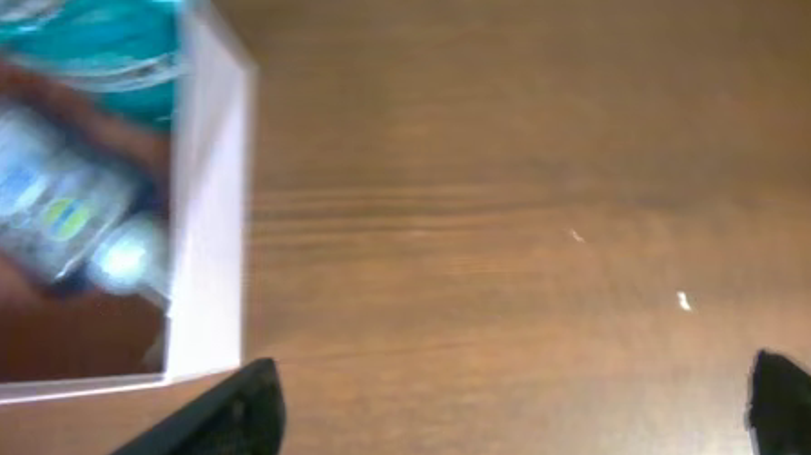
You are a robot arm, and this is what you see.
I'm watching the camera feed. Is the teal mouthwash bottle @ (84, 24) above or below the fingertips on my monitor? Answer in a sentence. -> The teal mouthwash bottle @ (84, 24) appears above the fingertips in the picture.
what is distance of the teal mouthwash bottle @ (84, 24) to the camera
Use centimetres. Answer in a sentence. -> It's roughly 25.5 centimeters from the lens.
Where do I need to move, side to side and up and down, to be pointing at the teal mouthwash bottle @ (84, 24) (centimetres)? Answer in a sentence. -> Translate 18.1 centimeters to the left and 2.5 centimeters up.
